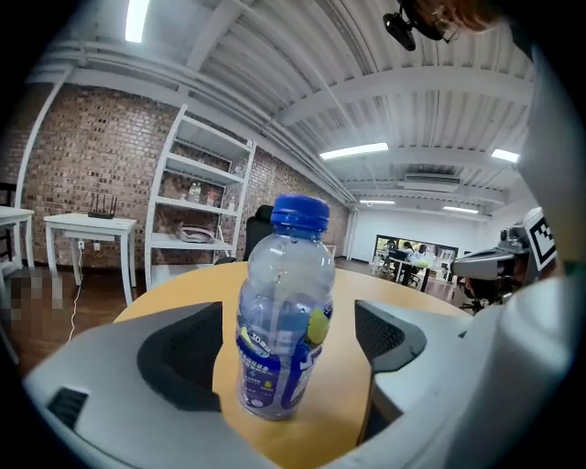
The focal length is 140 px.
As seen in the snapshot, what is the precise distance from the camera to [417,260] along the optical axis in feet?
5.146

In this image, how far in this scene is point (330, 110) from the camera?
1725mm

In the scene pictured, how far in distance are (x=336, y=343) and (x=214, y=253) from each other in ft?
6.742

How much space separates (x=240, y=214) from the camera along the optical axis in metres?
1.580

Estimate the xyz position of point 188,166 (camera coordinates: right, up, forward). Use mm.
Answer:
(-1042, 683, 1141)

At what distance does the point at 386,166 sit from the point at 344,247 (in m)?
3.889

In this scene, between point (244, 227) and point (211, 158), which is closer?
point (211, 158)

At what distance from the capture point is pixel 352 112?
1.653 metres

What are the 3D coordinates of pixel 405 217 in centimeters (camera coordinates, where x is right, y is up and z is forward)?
(437.4, 61.8, 446.6)

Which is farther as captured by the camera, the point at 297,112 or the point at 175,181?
the point at 297,112

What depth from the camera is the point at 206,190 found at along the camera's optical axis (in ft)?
5.750

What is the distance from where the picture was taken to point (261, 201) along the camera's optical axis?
249.6 centimetres

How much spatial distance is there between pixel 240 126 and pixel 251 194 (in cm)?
118.2

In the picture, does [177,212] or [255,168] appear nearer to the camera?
[177,212]

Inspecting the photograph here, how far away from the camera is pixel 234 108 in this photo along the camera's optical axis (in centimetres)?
151.2

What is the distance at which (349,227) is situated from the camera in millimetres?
5862

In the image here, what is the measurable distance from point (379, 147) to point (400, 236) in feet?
14.531
